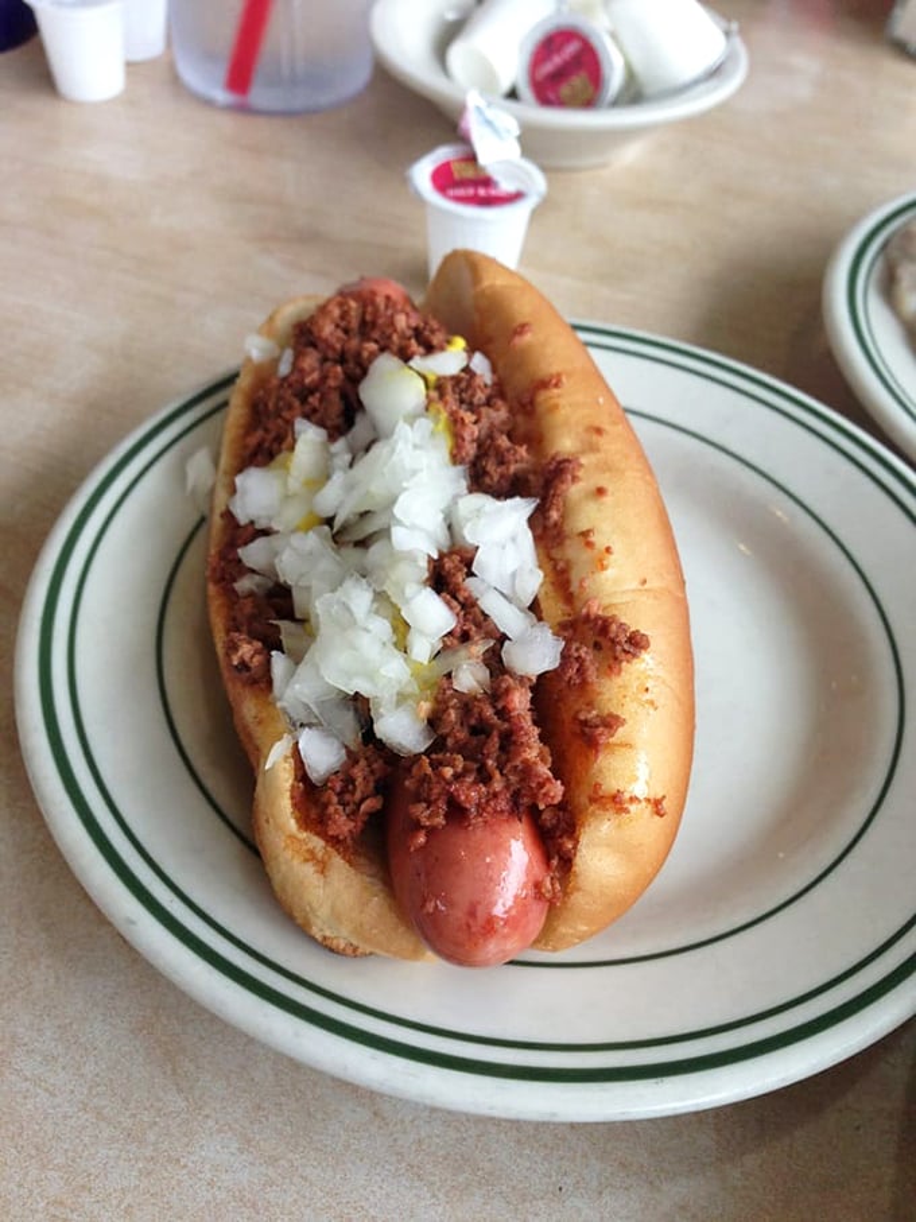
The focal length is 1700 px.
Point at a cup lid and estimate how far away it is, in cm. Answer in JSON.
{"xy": [476, 182], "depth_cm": 44.2}
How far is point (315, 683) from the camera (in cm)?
32.3
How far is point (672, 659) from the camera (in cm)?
33.5
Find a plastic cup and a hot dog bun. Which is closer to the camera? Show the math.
Plastic cup: at (476, 202), depth ≈ 44.0 cm
Hot dog bun: at (574, 569), depth ≈ 34.3 cm
Depths: 34.3 < 44.0
Closer to the camera: hot dog bun
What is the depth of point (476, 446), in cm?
36.1
